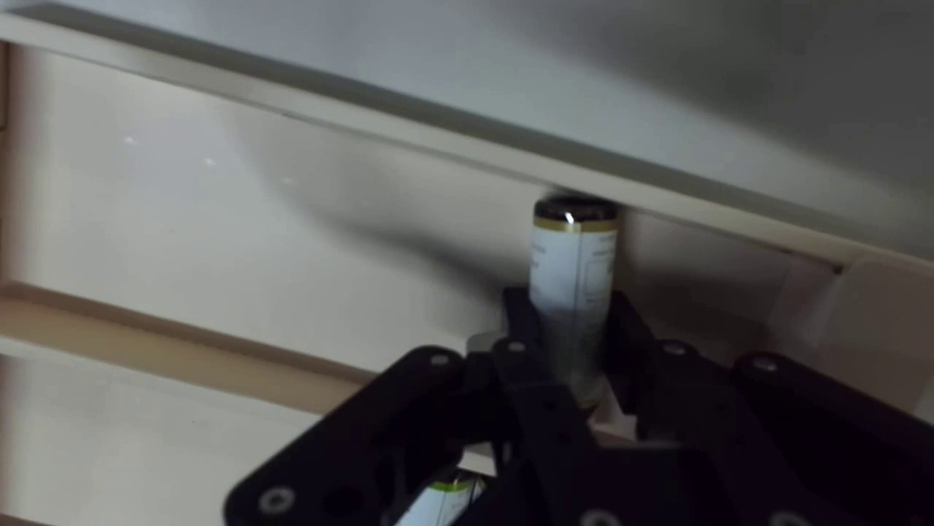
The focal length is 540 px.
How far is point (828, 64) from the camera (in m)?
0.16
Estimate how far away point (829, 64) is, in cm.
16.0
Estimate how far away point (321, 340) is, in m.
0.18
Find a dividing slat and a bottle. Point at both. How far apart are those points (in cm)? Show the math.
Dividing slat: pixel (182, 358), depth ≈ 16.6 cm
Bottle: pixel (573, 270), depth ≈ 14.7 cm
Gap across the image ≈ 12.1 cm
Depth gap = 16.6 - 14.7 = 1.9 cm
Distance = sqrt(gap across the image^2 + depth gap^2) = sqrt(12.1^2 + 1.9^2) = 12.2 cm
